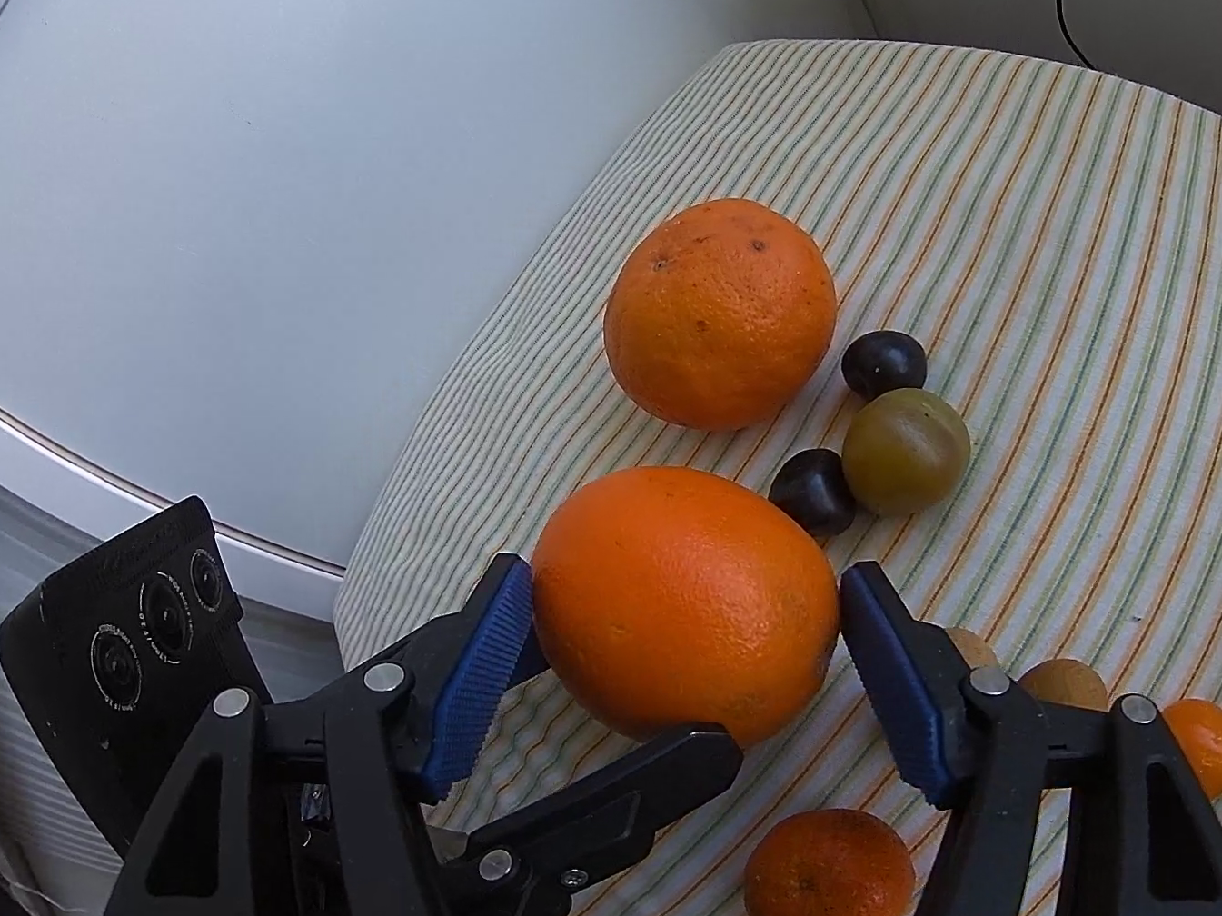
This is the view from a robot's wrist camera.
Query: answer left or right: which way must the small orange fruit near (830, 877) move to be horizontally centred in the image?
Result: left
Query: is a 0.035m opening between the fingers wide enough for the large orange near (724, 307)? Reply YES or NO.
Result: NO
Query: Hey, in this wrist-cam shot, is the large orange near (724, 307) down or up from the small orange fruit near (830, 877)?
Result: up
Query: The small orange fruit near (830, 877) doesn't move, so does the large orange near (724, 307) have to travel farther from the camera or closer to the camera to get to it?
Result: closer
